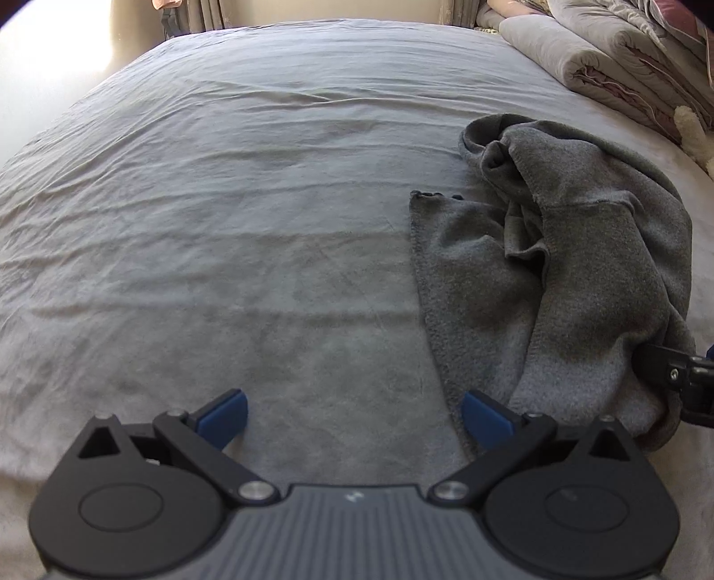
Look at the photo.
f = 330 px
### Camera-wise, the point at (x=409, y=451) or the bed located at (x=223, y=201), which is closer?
Closer: the point at (x=409, y=451)

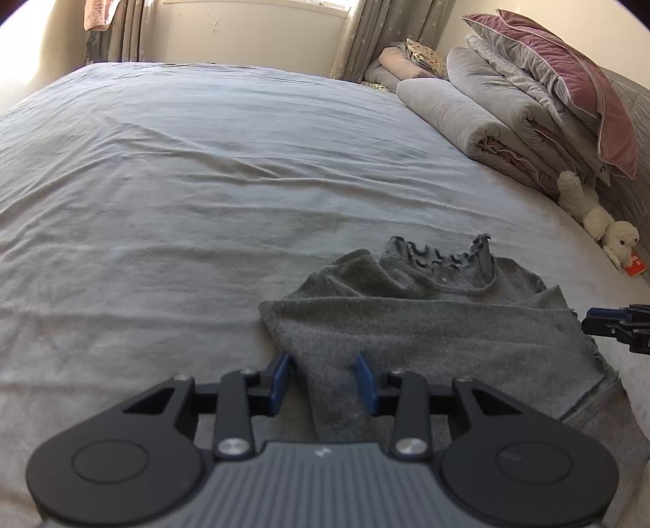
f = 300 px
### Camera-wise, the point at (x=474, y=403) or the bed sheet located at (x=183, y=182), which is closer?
Closer: the point at (x=474, y=403)

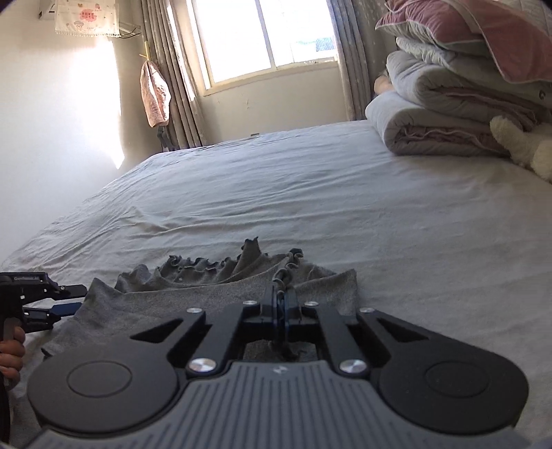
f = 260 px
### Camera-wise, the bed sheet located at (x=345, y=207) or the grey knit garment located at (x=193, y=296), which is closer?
Closer: the grey knit garment

